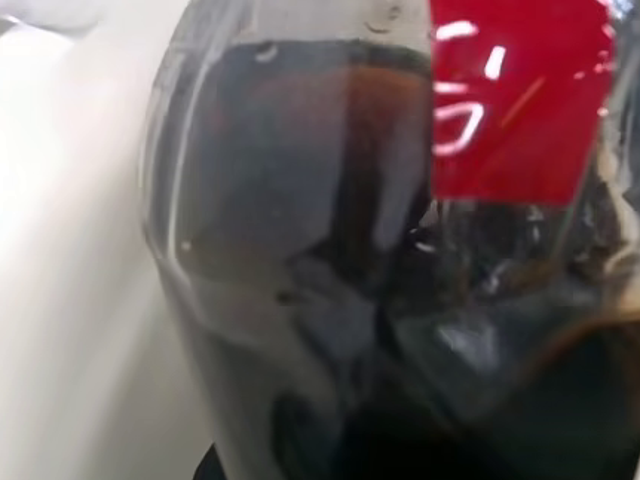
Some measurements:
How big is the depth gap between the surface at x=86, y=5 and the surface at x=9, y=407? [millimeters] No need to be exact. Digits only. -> 152
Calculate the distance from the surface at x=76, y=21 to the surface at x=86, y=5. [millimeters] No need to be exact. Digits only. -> 15
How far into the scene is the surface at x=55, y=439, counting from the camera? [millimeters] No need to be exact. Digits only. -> 137
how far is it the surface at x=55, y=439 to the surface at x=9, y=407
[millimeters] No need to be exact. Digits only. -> 15
